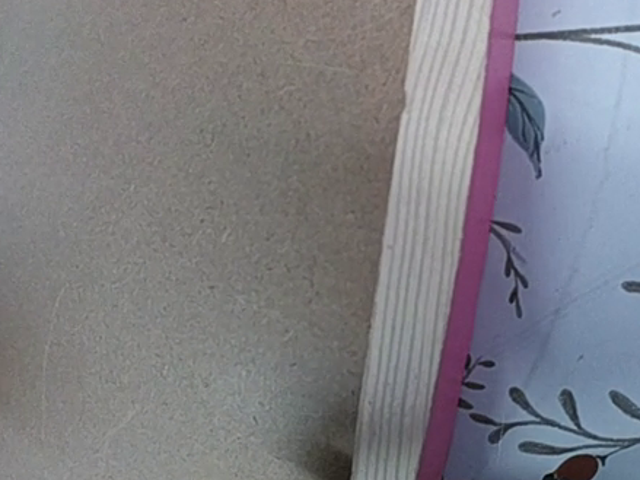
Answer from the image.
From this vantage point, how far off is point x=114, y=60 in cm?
15.6 cm
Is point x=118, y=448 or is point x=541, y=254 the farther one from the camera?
Point x=118, y=448
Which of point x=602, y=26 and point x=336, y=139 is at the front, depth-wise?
Point x=602, y=26
